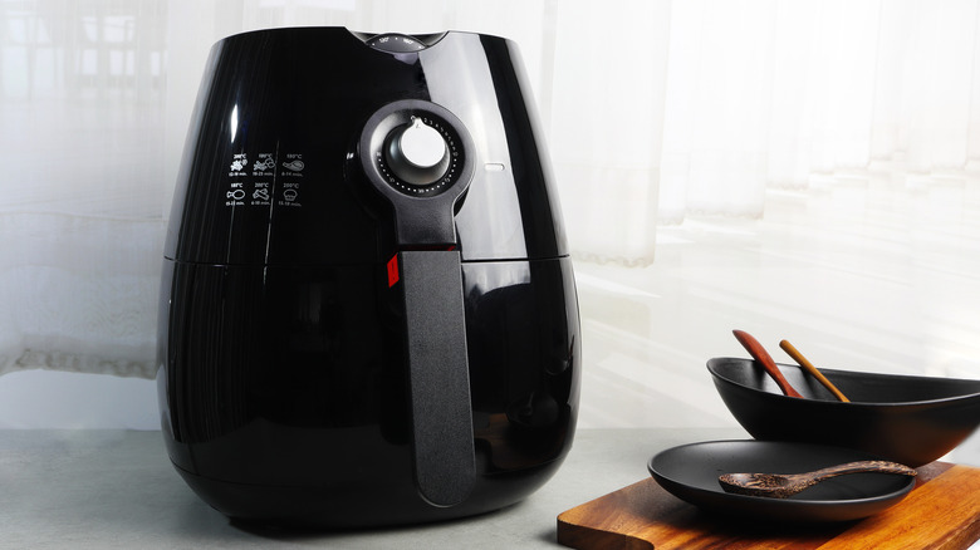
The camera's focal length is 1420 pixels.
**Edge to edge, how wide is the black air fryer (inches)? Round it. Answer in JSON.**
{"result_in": 11}

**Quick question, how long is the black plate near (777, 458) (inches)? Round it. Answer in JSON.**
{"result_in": 7}

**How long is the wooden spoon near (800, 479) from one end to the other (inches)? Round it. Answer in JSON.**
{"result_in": 5}

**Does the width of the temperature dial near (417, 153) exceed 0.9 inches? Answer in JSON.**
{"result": true}

